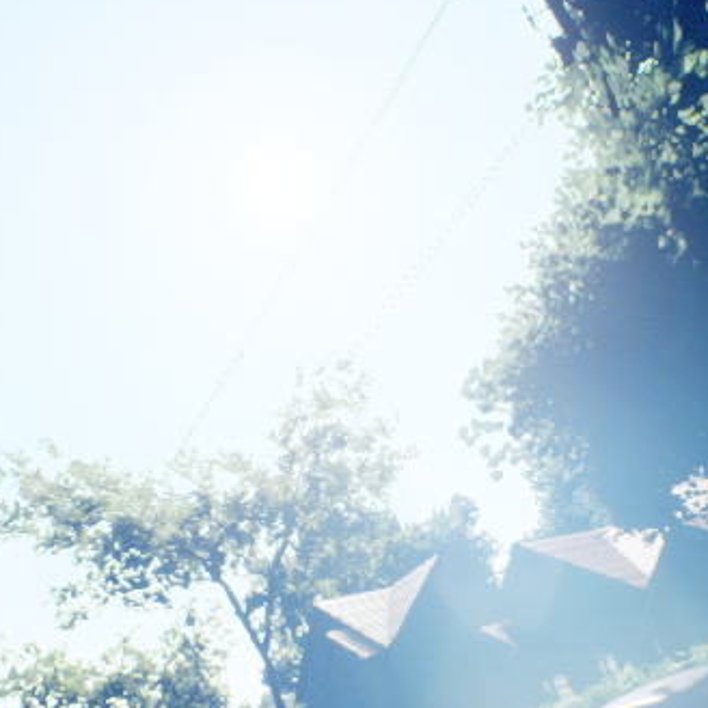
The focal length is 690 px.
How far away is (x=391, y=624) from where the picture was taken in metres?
35.1

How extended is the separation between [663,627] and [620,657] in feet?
7.42

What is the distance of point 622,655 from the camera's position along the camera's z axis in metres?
22.3

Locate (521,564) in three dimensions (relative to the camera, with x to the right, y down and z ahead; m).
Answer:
(6.87, 8.65, 26.60)

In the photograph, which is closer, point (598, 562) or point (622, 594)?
point (622, 594)

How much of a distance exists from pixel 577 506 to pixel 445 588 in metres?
28.0

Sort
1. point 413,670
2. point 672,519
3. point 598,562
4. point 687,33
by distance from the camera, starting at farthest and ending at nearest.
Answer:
point 413,670 → point 598,562 → point 672,519 → point 687,33

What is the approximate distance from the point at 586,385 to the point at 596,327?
1.11m

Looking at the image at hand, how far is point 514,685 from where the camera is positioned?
24862 mm

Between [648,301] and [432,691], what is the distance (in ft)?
91.6

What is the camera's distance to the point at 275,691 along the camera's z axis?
84.2ft

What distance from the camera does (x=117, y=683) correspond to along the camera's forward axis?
161 feet

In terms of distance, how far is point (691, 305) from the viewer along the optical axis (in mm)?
10872

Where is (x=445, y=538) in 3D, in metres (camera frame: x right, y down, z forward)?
(9.82, 19.76, 70.45)

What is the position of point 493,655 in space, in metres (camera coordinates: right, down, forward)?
(5.65, 12.28, 25.94)

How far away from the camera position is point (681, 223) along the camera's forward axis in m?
8.59

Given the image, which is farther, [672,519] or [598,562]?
[598,562]

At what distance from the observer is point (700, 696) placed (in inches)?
260

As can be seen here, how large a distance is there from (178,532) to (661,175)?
24151 millimetres

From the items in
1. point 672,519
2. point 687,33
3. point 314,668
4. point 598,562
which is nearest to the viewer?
point 687,33

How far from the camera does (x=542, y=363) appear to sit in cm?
1193

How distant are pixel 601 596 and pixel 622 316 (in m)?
15.4

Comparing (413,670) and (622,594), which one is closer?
(622,594)
